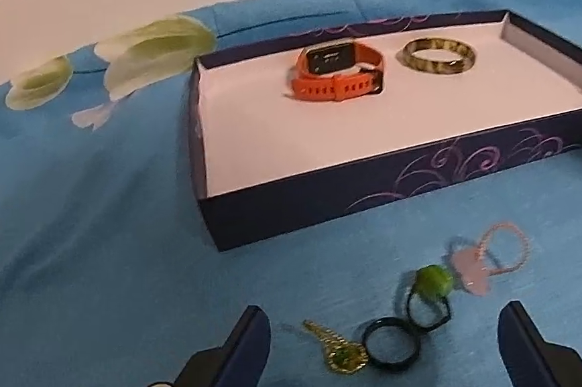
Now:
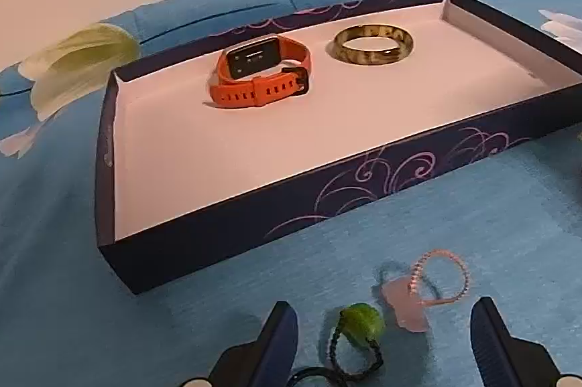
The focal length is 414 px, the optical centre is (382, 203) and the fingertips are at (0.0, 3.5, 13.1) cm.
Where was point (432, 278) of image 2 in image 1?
[495, 253]
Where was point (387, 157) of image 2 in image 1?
[460, 147]
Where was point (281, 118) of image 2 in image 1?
[358, 113]
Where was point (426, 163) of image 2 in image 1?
[491, 156]
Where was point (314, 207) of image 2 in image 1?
[394, 185]
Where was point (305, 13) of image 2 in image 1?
[377, 23]
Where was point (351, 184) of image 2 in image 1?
[426, 168]
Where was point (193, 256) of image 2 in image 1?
[281, 218]
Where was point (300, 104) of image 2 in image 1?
[375, 102]
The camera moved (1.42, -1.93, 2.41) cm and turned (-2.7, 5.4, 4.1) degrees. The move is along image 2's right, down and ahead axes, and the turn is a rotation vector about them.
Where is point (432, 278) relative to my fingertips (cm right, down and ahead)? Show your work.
In image 1: (495, 253)
Lens distortion: small
With the camera's turn undone = (495, 253) rotated by (2.7, -5.4, -4.1) degrees = (456, 226)
Disparity in y = 226 - 278 = -52 px
Pixels from centre = 226 - 203 = 23 px
Depth = (focal length · move down - pixels from centre · move ahead) / disparity = (414 · (-1.93) - 23 · 2.41) / (-52) = (-799.02 - 55.43) / (-52) = -854.45 / (-52) = 16.4 cm
Right of the camera = (x - centre x) · depth / focal length = (432 - 382) · 16.4 / 414 = 2.0 cm
Down from the camera = (y - centre y) · depth / focal length = (278 - 203) · 16.4 / 414 = 3.0 cm
From the fingertips = (right, down, depth) - fingertips = (2.0, 3.0, 16.4) - (0.0, 3.5, 13.1) = (2.0, -0.5, 3.3) cm
Is that point where the fingertips would close? no
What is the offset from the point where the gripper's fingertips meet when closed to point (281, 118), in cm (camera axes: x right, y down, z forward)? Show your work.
In image 1: (358, 113)
Lens distortion: too large to triangulate
Estimated depth ≈ 23.7 cm
Right of the camera ≈ -6.0 cm
Down from the camera ≈ -5.0 cm
From the fingertips = (right, down, depth) - fingertips = (-6.0, -5.0, 23.7) - (0.0, 3.5, 13.1) = (-6.0, -8.5, 10.6) cm
Is that point where the fingertips would close? no
